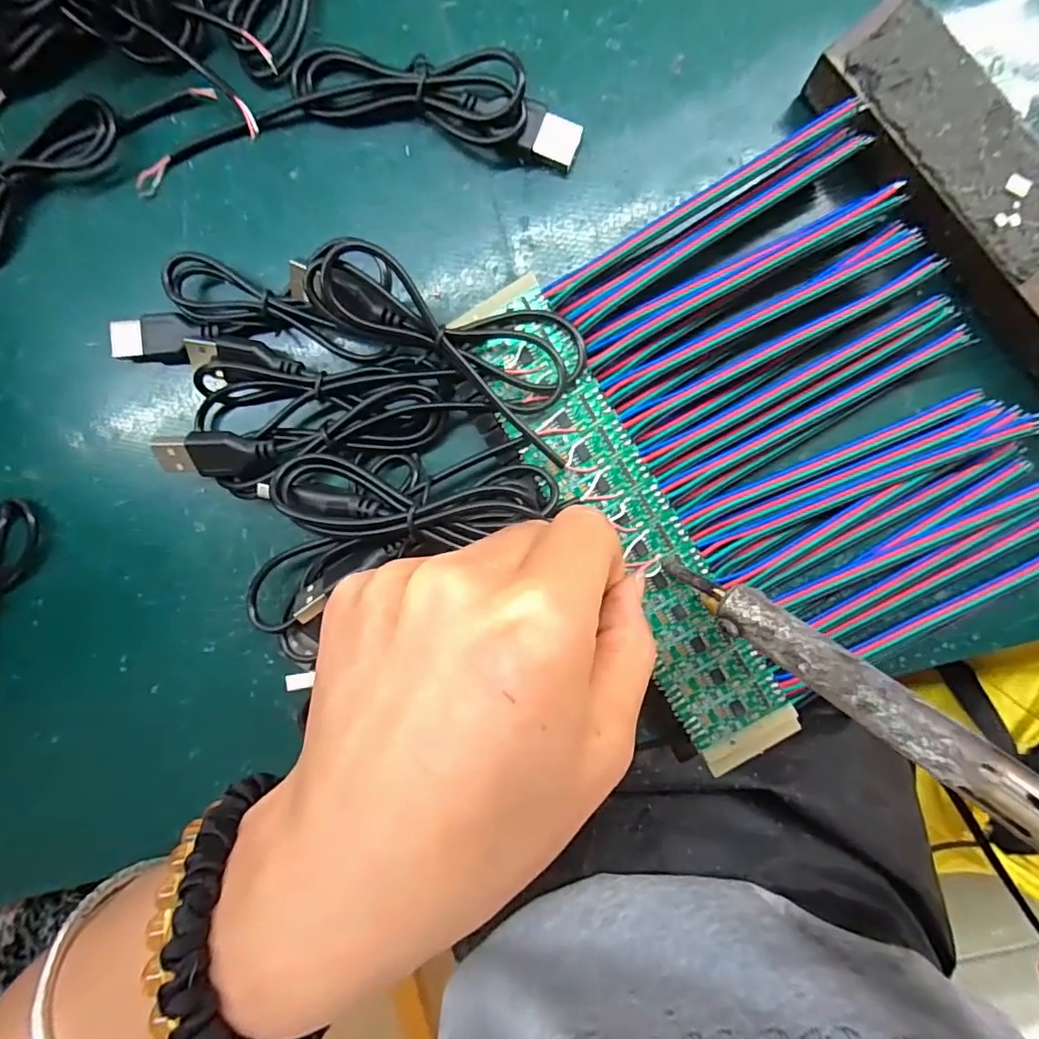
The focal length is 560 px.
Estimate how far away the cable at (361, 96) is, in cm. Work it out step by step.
Endpoints: (136, 177), (580, 149)
Physical size ≈ 14.1 cm
Size in the image = √((580 - 136)² + (177 - 149)²) = 445 px
Depth = focal length · physical size / size in the image = 560 · 14.1 / 445 = 17.7 cm
